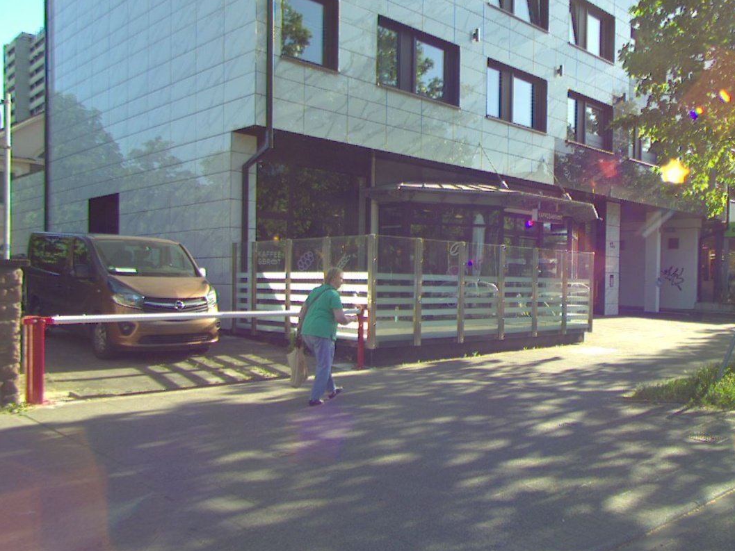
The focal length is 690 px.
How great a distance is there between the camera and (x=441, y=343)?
1264cm

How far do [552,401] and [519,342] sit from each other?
19.7ft

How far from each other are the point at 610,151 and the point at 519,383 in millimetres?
16163

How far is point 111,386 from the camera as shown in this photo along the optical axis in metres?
8.97

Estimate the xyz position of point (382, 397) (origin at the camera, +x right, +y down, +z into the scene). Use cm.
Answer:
(20, 143, 840)

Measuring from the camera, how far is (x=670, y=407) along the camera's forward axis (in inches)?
316

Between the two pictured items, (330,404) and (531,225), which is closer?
(330,404)

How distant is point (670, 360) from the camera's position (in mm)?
12137

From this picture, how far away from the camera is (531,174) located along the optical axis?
20.3 metres

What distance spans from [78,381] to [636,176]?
21154 millimetres

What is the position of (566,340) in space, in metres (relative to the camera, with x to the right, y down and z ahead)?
(4.47, 1.40, 15.24)

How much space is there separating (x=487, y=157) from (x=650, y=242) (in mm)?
13678

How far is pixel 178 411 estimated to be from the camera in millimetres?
7415

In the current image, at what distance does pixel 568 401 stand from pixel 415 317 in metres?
6.75

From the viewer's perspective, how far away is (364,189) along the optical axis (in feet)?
59.1

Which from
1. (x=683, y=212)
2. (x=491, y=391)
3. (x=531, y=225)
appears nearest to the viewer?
(x=491, y=391)

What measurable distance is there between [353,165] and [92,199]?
8.20 m

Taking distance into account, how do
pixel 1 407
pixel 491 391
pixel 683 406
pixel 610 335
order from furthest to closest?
pixel 610 335
pixel 491 391
pixel 683 406
pixel 1 407

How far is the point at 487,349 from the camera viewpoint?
1345cm

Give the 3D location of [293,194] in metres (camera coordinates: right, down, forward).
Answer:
(-1.85, -1.96, 17.63)

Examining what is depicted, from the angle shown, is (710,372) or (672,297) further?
(672,297)

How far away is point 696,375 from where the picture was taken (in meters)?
9.83
